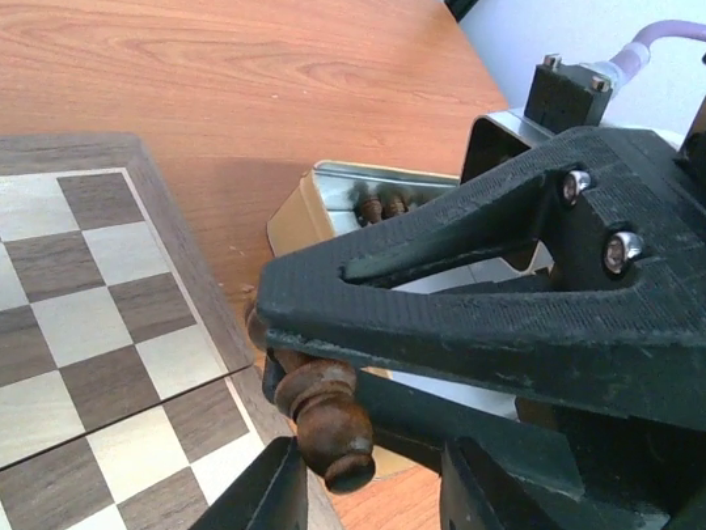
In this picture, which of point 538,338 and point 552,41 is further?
point 552,41

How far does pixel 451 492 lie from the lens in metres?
0.082

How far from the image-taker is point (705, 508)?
8.7 centimetres

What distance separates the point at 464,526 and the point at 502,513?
0.052ft

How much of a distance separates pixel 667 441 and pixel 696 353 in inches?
1.41

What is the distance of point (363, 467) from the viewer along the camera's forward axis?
8.1 cm

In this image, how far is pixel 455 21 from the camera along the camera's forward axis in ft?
2.416

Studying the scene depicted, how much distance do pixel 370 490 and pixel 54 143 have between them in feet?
0.792

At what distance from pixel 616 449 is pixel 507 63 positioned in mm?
764

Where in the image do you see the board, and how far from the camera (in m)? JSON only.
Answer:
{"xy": [71, 297], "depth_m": 0.218}

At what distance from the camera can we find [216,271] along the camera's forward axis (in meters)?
0.297

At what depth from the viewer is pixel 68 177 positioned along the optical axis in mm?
247

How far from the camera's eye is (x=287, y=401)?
0.088 m

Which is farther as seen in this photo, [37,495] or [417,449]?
[37,495]

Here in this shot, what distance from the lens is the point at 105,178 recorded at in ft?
0.846

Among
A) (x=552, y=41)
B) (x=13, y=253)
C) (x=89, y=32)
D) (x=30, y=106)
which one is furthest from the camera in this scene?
(x=552, y=41)

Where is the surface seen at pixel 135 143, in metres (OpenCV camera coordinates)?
(-0.116, -0.065, 0.279)

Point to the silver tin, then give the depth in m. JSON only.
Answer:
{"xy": [387, 177], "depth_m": 0.359}

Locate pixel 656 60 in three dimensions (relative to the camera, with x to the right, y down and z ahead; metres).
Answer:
(0.370, -0.249, 0.616)
